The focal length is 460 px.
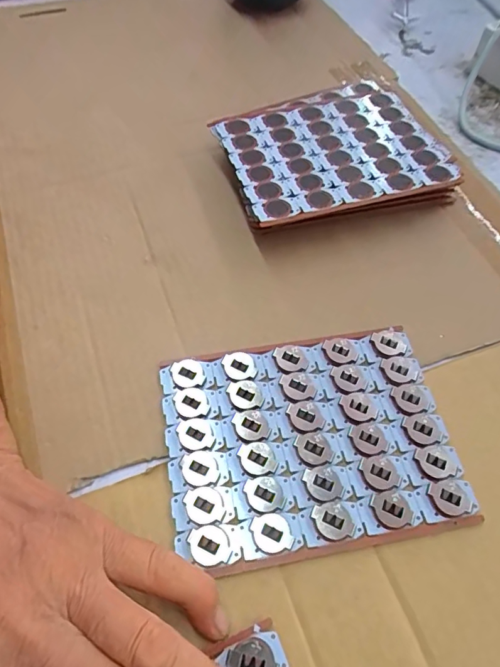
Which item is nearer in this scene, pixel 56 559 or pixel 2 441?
pixel 56 559

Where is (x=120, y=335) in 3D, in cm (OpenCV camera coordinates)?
(-7.8, 0.1, 27.7)

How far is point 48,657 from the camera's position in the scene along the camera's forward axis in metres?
0.15

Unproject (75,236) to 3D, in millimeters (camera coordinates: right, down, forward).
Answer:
(-123, -68, 321)

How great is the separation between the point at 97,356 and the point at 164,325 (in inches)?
1.71

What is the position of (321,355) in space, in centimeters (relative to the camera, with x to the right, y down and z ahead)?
(4.2, 1.3, 27.0)

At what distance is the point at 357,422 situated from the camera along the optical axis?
248 millimetres

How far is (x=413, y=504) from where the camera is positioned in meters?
0.23

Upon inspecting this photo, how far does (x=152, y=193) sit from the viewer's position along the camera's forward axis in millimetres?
344

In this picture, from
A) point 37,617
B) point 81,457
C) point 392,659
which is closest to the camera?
point 37,617

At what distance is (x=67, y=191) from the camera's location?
342mm

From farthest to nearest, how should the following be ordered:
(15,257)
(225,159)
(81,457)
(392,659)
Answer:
(225,159) → (15,257) → (81,457) → (392,659)

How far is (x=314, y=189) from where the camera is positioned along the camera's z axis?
1.022 ft

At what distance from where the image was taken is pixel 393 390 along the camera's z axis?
25.8 centimetres

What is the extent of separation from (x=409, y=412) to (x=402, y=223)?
152mm

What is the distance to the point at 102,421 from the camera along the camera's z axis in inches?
9.79

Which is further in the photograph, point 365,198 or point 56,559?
point 365,198

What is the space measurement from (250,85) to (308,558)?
441 mm

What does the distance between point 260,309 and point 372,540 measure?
14.9 cm

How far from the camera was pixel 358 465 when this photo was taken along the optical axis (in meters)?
0.24

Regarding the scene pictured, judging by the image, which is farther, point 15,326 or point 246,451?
point 15,326

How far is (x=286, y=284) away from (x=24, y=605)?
0.22 m

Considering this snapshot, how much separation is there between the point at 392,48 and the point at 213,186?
28.9cm
